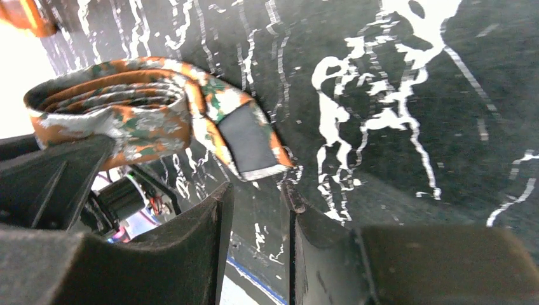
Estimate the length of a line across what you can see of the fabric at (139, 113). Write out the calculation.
Physical size ≈ 16.6 cm
Opposite edges: (26, 105), (269, 123)
Apparent size = sqrt((269 - 26)^2 + (123 - 105)^2) = 244 px
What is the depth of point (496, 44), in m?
0.096
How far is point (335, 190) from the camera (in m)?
0.181
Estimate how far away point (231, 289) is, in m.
0.421
